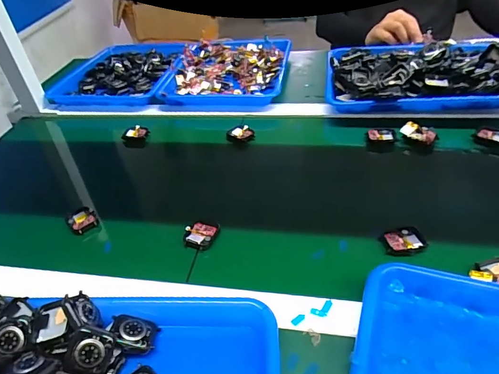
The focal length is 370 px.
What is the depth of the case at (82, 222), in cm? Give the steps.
Edge pixels: (69, 227), (95, 213)
Actual span ≈ 4.3 cm
Apparent span = √((95 − 69)² + (227 − 213)²) = 30 px
Depth = focal length × actual span ÷ apparent span = 370 × 4.3 ÷ 30 = 53.0 cm
